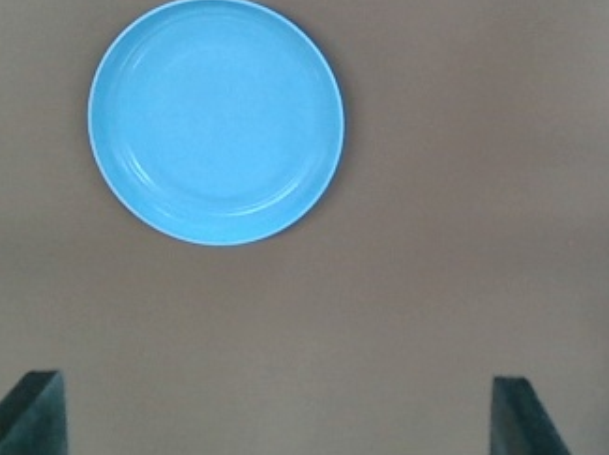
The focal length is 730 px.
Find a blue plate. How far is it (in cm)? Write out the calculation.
Location: (218, 109)
Edge pixels: (89, 120), (343, 120)
Apparent size = 343 - 89 = 254 px
True size ≈ 20.3 cm
Depth = focal length × true size / apparent size = 730 × 20.3 / 254 = 58.3 cm
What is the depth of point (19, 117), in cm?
59.2
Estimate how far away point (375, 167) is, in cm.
60.0
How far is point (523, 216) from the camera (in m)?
0.61
